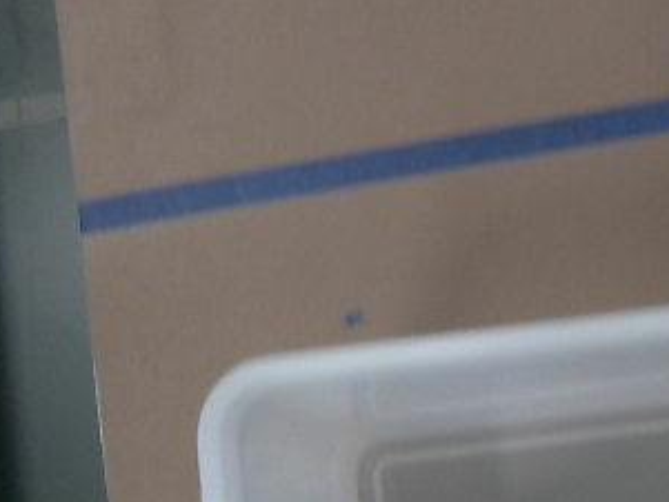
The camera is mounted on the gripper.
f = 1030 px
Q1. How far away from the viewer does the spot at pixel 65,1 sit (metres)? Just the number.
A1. 0.351

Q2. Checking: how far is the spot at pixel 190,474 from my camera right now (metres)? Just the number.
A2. 0.309

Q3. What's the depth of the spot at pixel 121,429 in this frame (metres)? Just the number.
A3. 0.317

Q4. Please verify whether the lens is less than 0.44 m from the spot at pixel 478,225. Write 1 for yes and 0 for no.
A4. 1

